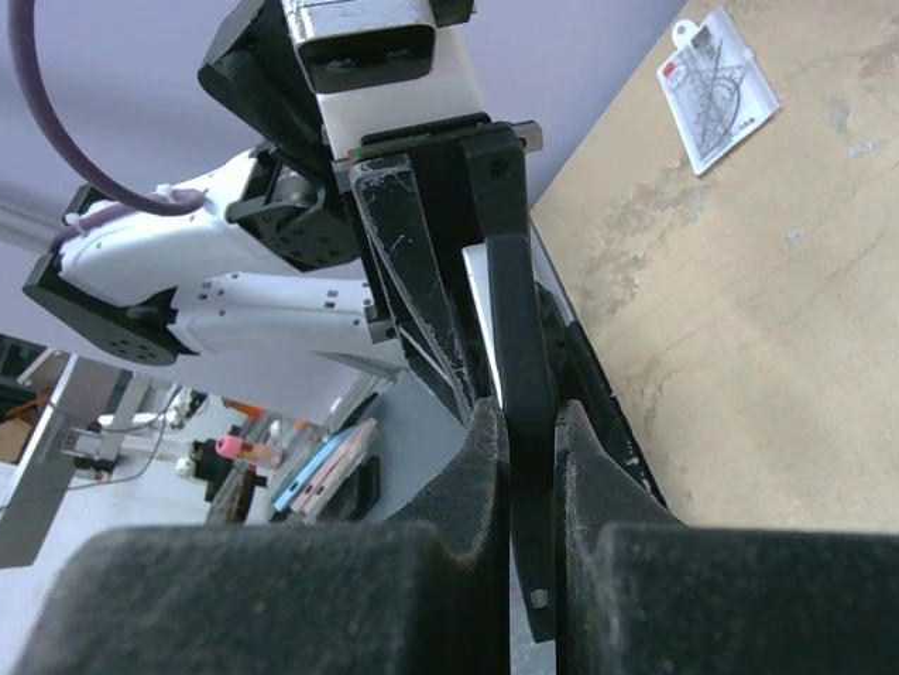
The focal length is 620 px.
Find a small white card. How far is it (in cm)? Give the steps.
Pixel: (719, 95)
Opposite edges: (670, 107), (757, 64)
Size in the image = sqrt((757 - 670)**2 + (107 - 64)**2) = 97 px
Physical size ~ 8.6 cm
Depth = focal length * physical size / size in the image = 620 * 8.6 / 97 = 55.0 cm
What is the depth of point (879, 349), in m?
0.338
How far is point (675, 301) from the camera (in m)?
0.480
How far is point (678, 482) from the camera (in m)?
0.418
